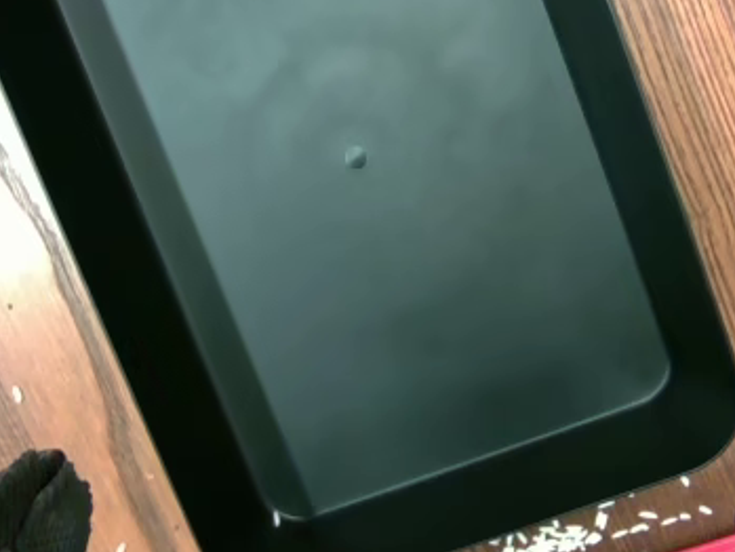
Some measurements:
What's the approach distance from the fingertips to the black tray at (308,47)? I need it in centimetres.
19
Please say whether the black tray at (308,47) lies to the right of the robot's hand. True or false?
false
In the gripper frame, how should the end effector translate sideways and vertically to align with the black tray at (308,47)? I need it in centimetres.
left 4 and up 3
